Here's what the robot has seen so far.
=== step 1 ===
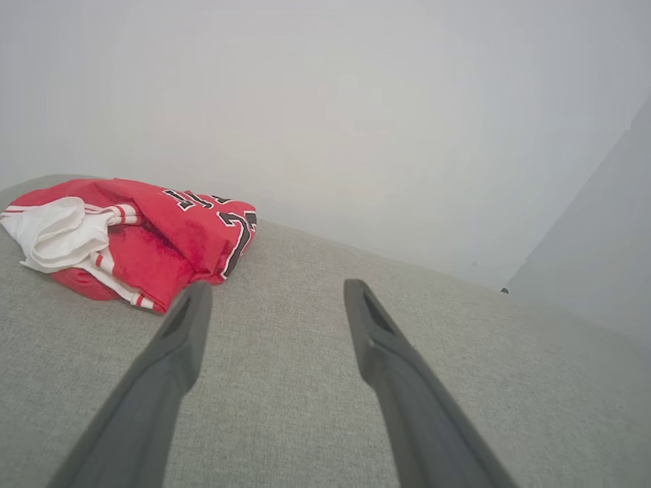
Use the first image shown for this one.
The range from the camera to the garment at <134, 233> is 27.6 cm.
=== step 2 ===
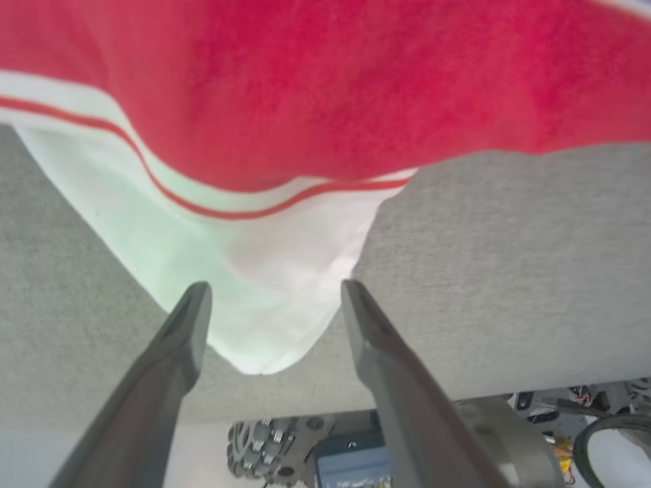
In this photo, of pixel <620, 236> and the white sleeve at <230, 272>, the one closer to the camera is the white sleeve at <230, 272>.
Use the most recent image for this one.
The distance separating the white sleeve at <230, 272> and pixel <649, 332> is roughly 23.1 cm.
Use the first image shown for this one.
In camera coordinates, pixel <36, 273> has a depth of 25.4 cm.
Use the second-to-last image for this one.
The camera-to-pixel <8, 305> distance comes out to 22.0 cm.
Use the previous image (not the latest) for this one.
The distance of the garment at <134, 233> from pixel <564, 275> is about 86.3 cm.
